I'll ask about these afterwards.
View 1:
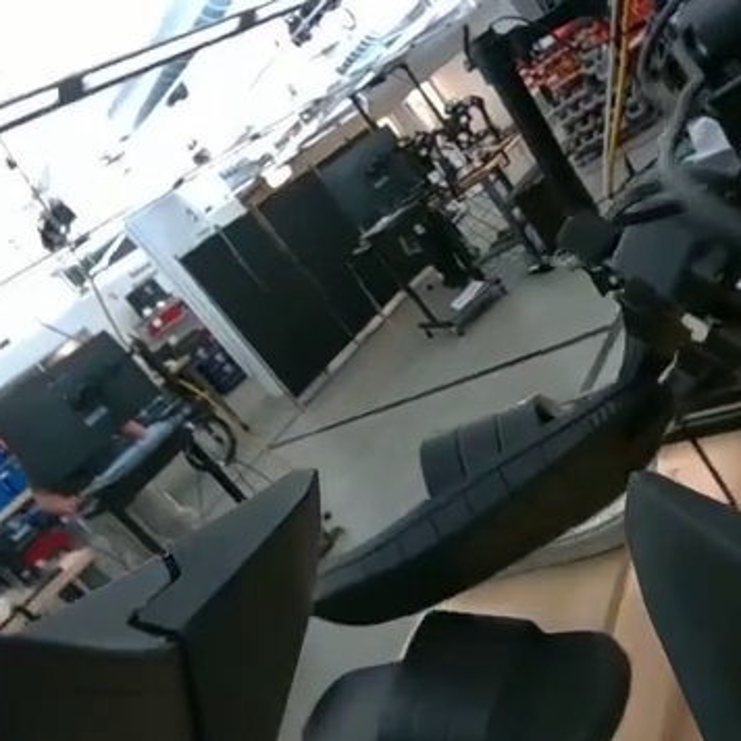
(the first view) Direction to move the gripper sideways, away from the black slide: left.
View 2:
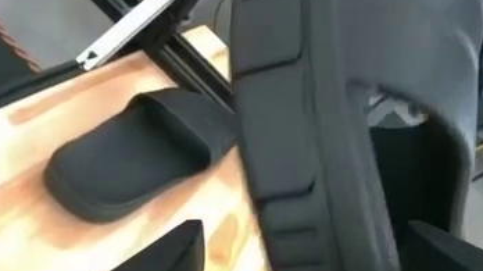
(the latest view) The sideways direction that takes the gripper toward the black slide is left.
